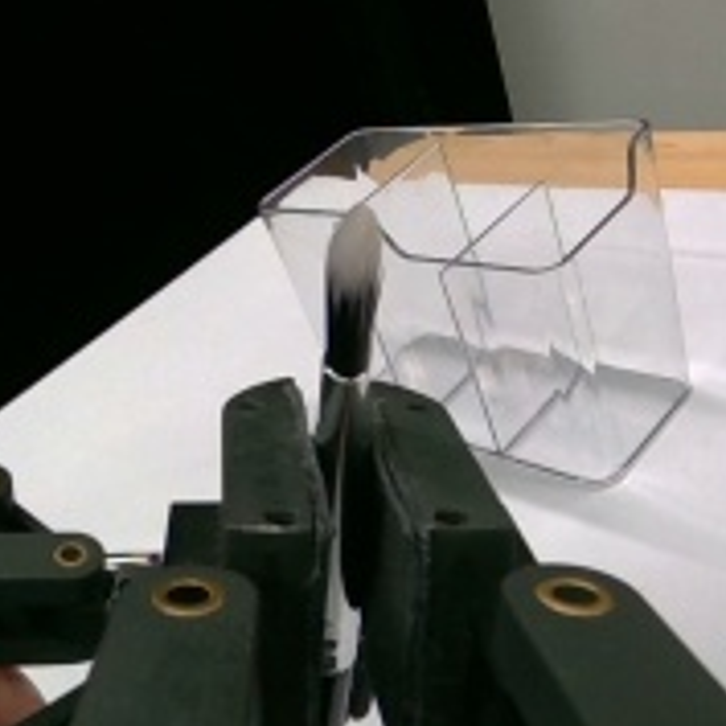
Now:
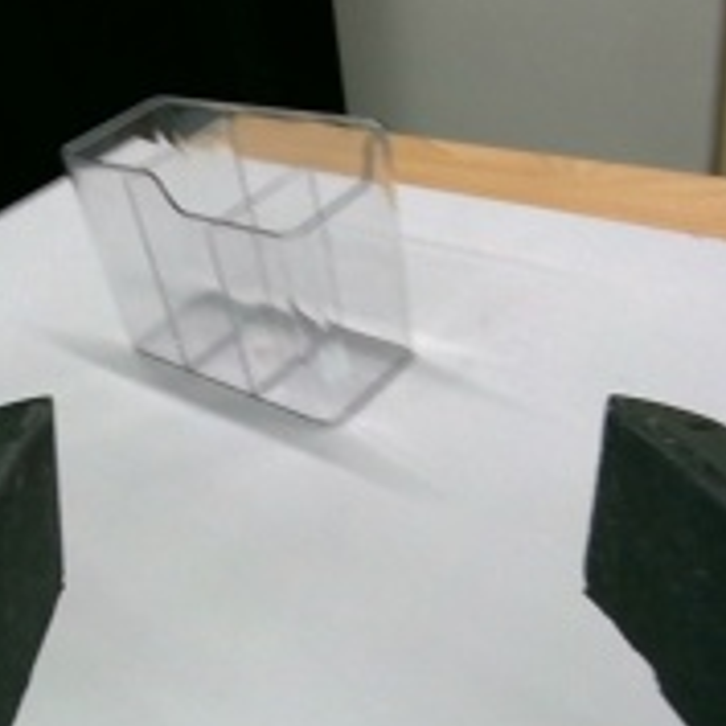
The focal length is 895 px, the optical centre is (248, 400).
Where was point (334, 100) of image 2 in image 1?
[500, 108]
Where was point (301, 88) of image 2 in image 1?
[459, 100]
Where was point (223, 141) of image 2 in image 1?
[434, 168]
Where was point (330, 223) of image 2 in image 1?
[590, 247]
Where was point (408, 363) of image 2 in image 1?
[686, 400]
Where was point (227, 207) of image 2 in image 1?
[449, 241]
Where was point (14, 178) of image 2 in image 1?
[183, 231]
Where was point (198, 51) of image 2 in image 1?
[354, 78]
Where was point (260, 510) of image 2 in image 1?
hidden
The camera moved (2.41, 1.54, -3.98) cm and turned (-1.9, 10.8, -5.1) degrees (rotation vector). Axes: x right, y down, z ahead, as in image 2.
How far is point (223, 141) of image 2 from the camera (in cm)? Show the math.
In image 1: (434, 168)
Lens distortion: small
With the camera's turn undone = (434, 168) rotated by (1.9, -10.8, 5.1) degrees = (285, 152)
Disparity in x = 285 − 223 = 62 px
Pixels from centre = 285 − 248 = 37 px
Depth = (focal length × move right − pixels from centre × move ahead) / disparity = (895 × 2.41 − 37 × (-3.98)) / 62 = (2156.95 − (-147.26)) / 62 = 2304.21 / 62 = 37.2 cm
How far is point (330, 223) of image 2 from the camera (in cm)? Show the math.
In image 1: (590, 247)
Lens distortion: small
With the camera's turn undone = (590, 247) rotated by (1.9, -10.8, 5.1) degrees = (422, 247)
Disparity in x = 422 − 330 = 92 px
Pixels from centre = 422 − 248 = 174 px
Depth = (focal length × move right − pixels from centre × move ahead) / disparity = (895 × 2.41 − 174 × (-3.98)) / 92 = (2156.95 − (-692.52)) / 92 = 2849.47 / 92 = 31.0 cm
